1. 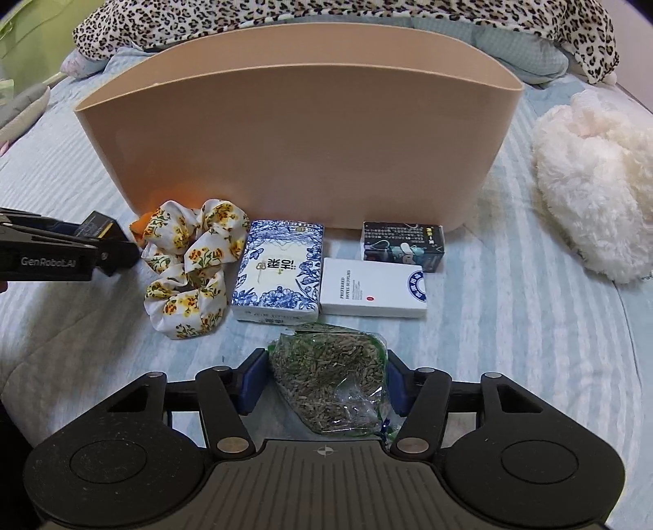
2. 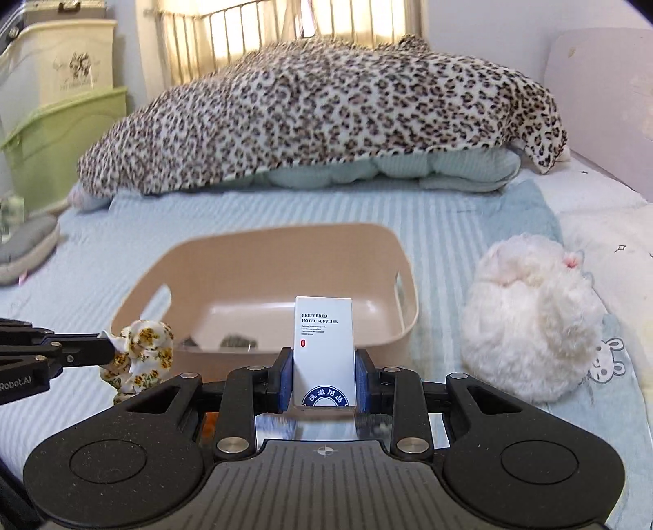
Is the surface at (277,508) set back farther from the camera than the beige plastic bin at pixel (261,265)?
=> no
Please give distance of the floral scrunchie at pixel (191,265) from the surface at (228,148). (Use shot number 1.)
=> 67 mm
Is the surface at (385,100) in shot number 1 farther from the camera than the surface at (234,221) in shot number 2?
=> no
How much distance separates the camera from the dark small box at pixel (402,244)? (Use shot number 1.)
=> 176 mm
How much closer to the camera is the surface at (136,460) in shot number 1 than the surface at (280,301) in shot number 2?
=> 380 mm
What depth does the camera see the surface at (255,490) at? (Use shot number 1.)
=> 45 mm
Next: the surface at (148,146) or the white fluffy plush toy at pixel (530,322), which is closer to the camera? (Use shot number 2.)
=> the white fluffy plush toy at pixel (530,322)
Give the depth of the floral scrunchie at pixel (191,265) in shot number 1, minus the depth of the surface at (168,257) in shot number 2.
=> -209 mm
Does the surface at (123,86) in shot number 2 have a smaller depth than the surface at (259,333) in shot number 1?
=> no
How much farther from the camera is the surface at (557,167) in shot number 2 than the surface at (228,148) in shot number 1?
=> 468 mm
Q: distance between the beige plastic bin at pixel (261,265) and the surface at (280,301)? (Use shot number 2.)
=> 58 mm
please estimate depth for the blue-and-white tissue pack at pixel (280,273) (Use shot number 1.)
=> 164 mm
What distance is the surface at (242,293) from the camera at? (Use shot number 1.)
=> 156 mm
